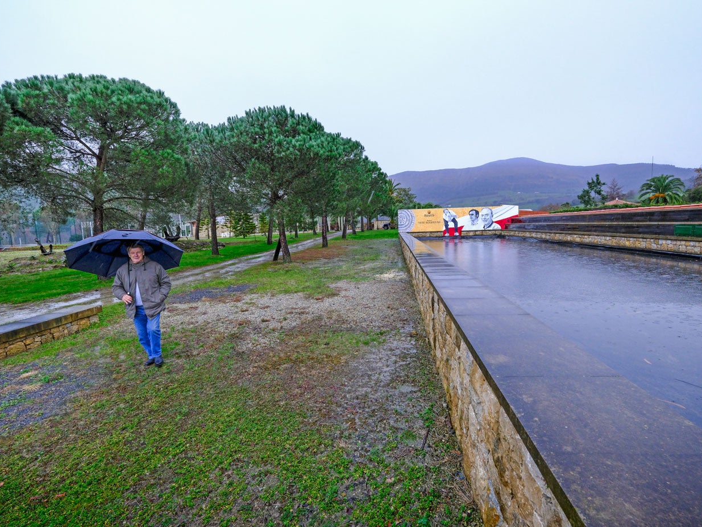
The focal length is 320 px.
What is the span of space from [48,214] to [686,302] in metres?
23.0

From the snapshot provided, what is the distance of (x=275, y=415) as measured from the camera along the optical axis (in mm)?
3343

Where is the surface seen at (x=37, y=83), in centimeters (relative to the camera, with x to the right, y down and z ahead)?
(-1074, -617, 1122)

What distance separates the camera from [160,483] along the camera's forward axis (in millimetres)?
2567

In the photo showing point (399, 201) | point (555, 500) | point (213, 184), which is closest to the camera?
point (555, 500)

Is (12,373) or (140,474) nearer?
(140,474)

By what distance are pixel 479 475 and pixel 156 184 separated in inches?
555

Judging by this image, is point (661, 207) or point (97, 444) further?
point (661, 207)

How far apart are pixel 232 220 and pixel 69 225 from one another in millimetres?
62603

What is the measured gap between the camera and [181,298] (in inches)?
356

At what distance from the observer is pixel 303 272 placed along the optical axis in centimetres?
1302

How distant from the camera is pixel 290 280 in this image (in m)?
11.4

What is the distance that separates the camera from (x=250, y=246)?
29408mm

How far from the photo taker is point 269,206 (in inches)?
592

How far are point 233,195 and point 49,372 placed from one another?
12618 millimetres

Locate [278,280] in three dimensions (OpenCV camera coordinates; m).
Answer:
(-2.53, 0.61, 11.35)

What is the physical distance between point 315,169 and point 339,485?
44.6 ft

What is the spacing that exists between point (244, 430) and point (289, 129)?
13.2 m

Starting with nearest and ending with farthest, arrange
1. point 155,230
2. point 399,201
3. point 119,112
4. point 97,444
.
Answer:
point 97,444, point 119,112, point 155,230, point 399,201

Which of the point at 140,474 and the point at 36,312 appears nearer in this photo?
the point at 140,474

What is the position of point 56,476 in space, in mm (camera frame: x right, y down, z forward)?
(-2428, 1753, 2703)

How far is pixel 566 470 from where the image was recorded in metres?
1.12

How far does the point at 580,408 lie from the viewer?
57.9 inches
